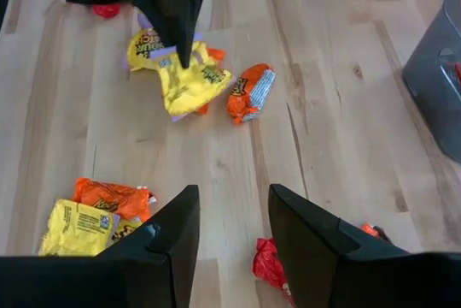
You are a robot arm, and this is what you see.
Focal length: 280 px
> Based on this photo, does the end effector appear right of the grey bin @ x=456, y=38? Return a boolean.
false
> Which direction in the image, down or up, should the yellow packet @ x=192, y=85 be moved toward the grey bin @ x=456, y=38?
up
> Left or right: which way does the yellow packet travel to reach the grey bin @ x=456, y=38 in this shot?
right
